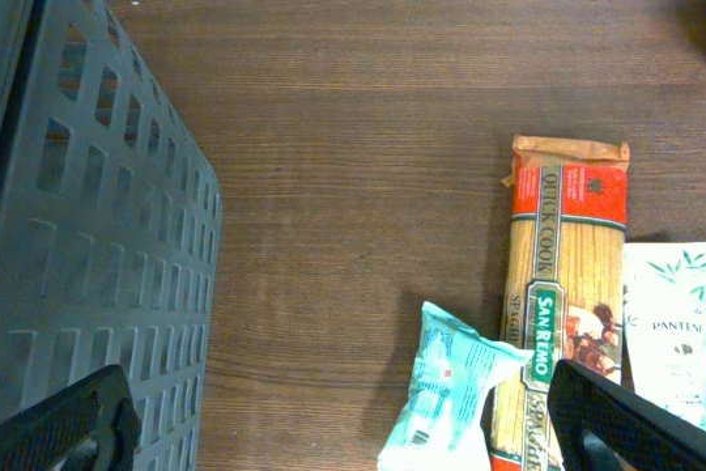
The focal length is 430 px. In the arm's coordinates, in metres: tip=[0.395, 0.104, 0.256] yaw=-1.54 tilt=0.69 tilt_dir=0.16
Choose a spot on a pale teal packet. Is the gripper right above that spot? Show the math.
Pale teal packet: at (464, 361)
Where the gripper would land: (373, 350)
Offset right in the picture ≈ 0.068 m
Offset up in the picture ≈ -0.006 m
Picture right, in the arm's axes = (cos(yaw), sin(yaw)) = (cos(-1.54), sin(-1.54)) = (0.031, -1.000)
Picture up, in the arm's axes = (-sin(yaw), cos(yaw)) = (1.000, 0.031)
Move = offset right × picture right + offset up × picture up = 0.068 × (0.031, -1.000) + (-0.006) × (1.000, 0.031) = (-0.004, -0.068) m
New position = tip + move = (0.395, 0.104) + (-0.004, -0.068) = (0.391, 0.036) m
Distance to move = √((-0.004)² + (-0.068)²) = 0.068 m
Lined up (within 0.02 m)? 0.068 ≥ 0.02, so no
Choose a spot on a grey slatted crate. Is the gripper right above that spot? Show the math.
Grey slatted crate: at (98, 270)
Where the gripper would land: (373, 350)
Offset right in the picture ≈ -0.111 m
Offset up in the picture ≈ 0.037 m
Picture right, in the arm's axes = (cos(yaw), sin(yaw)) = (cos(-1.54), sin(-1.54)) = (0.031, -1.000)
Picture up, in the arm's axes = (-sin(yaw), cos(yaw)) = (1.000, 0.031)
Move = offset right × picture right + offset up × picture up = -0.111 × (0.031, -1.000) + 0.037 × (1.000, 0.031) = (0.034, 0.112) m
New position = tip + move = (0.395, 0.104) + (0.034, 0.112) = (0.429, 0.216) m
Distance to move = √(0.034² + 0.112²) = 0.117 m
Lined up (within 0.02 m)? 0.117 ≥ 0.02, so no
